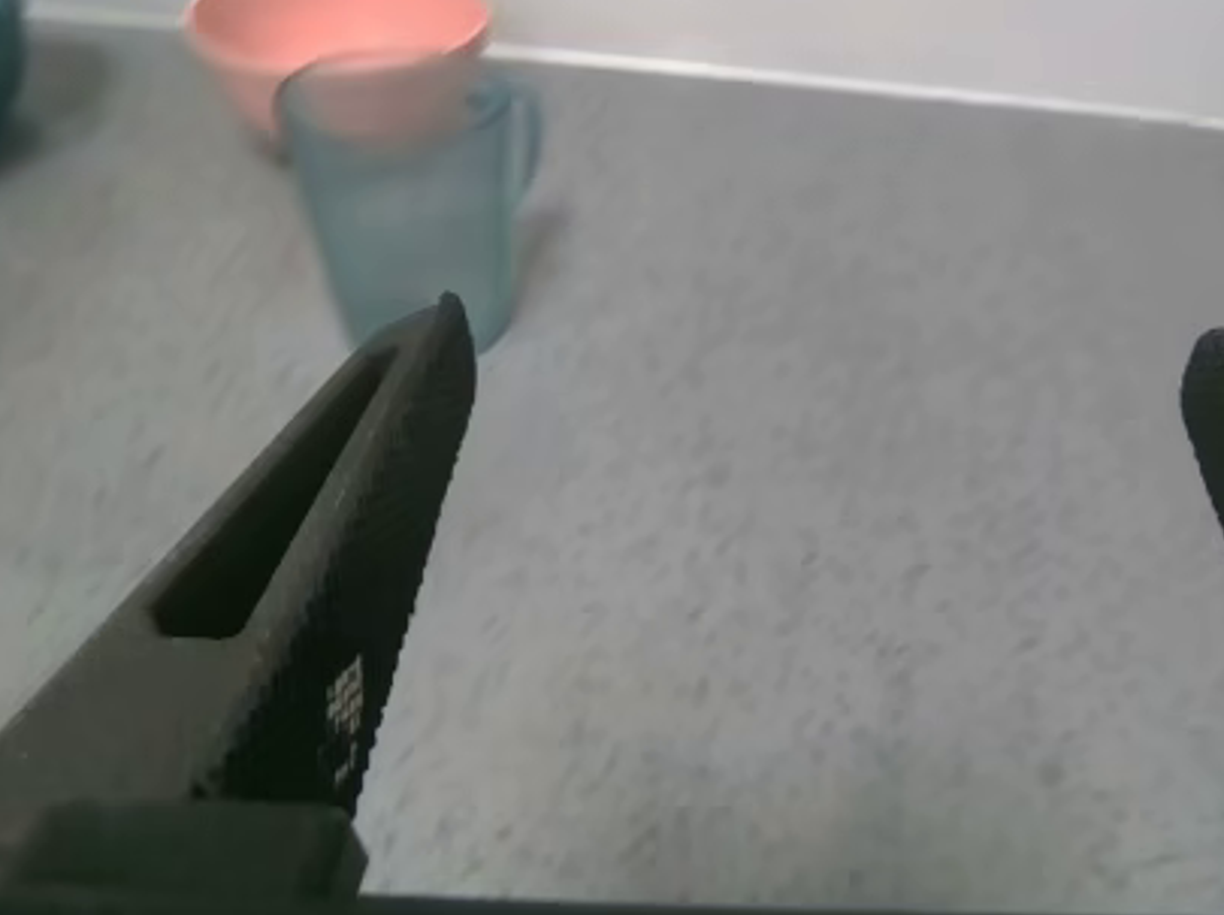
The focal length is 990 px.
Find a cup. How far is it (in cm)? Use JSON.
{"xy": [412, 161], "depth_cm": 34.4}
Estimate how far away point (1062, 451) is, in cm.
41.5
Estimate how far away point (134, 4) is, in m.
0.63
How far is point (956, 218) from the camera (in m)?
0.55
